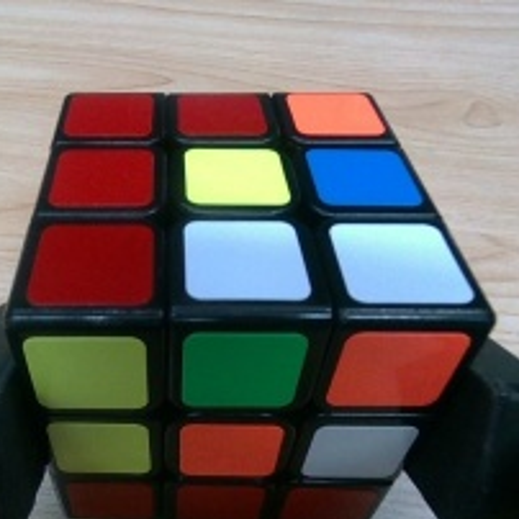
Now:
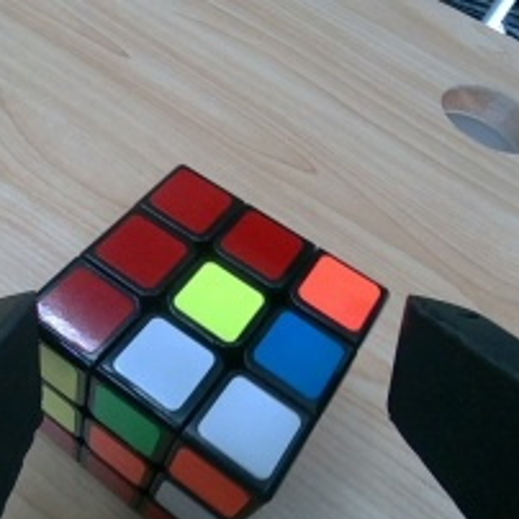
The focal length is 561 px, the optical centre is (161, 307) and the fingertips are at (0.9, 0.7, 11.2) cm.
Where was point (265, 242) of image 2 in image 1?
[222, 110]
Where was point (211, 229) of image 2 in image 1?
[159, 126]
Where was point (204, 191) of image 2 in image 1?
[117, 102]
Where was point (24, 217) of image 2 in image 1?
out of view
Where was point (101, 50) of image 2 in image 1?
out of view
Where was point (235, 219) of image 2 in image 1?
[172, 108]
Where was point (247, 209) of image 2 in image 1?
[174, 96]
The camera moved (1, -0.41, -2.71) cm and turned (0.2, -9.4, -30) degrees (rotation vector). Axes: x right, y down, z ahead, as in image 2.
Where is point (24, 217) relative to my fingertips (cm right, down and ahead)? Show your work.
Match in image 1: out of view, so can't triangulate
Depth by eye ≈ 18.7 cm
Right of the camera = (x - centre x) × depth / focal length = (24 - 161) × 18.7 / 561 = -4.6 cm
Down from the camera = (y - centre y) × depth / focal length = (217 - 307) × 18.7 / 561 = -3.0 cm
Offset = (right, down, depth) - fingertips = (-4.6, -3.0, 18.7) - (0.9, 0.7, 11.2) = (-5.5, -3.7, 7.5) cm
If I closed now, would that point be between the fingertips? no
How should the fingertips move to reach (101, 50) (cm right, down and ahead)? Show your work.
Match in image 1: out of view, so can't triangulate
Depth by eye ≈ 24.6 cm
Right of the camera = (x - centre x) × depth / focal length = (101 - 161) × 24.6 / 561 = -2.6 cm
Down from the camera = (y - centre y) × depth / focal length = (50 - 307) × 24.6 / 561 = -11.3 cm
Offset = (right, down, depth) - fingertips = (-2.6, -11.3, 24.6) - (0.9, 0.7, 11.2) = (-3.5, -12.0, 13.4) cm
If I closed now, would that point be between the fingertips? no
